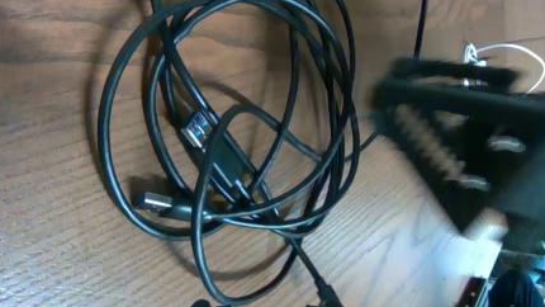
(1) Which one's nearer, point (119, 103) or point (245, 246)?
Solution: Point (119, 103).
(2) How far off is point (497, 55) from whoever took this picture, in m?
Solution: Roughly 0.770 m.
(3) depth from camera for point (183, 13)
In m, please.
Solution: Roughly 0.188 m.
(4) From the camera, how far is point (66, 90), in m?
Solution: Roughly 0.155 m.
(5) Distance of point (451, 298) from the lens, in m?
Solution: Roughly 0.552 m.
